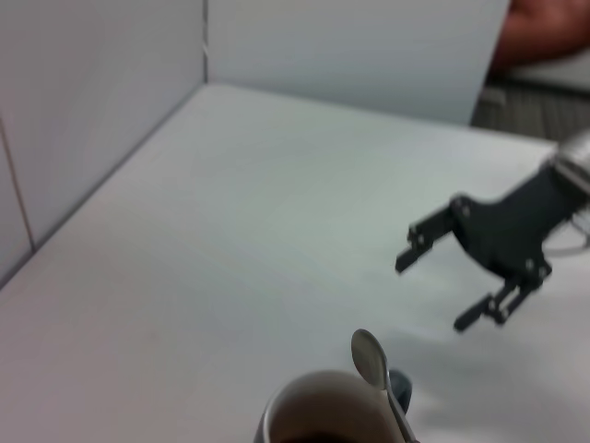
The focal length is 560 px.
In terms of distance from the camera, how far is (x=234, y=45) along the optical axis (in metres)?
0.820

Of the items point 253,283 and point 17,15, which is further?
point 253,283

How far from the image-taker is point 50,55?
1.562 feet

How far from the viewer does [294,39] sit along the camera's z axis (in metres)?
0.794

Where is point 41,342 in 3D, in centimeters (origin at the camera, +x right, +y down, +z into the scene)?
(-19.3, 9.3, 44.3)

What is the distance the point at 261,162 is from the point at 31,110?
0.271m

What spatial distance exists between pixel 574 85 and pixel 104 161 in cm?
206.5

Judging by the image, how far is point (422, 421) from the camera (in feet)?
1.345

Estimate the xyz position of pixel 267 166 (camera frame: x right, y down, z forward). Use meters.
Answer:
(-0.025, -0.068, 0.668)

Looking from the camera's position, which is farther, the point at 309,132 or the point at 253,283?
the point at 309,132

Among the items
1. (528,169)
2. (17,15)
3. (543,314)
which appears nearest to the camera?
(17,15)

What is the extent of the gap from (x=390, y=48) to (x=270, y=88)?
186mm

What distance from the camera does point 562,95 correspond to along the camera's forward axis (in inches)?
85.73

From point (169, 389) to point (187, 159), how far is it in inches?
12.57

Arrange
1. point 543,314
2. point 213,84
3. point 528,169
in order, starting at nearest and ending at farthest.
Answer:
point 543,314 → point 528,169 → point 213,84

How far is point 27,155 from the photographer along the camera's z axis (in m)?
0.482

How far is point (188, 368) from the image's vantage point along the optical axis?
0.433 m

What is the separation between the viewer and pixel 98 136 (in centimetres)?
58.7

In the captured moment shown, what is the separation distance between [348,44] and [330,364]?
0.494 m

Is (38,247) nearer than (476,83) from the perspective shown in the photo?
Yes

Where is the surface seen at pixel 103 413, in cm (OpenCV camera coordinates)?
(-13.0, 13.4, 39.9)

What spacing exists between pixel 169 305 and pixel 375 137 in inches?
15.10

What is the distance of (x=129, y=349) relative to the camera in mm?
444
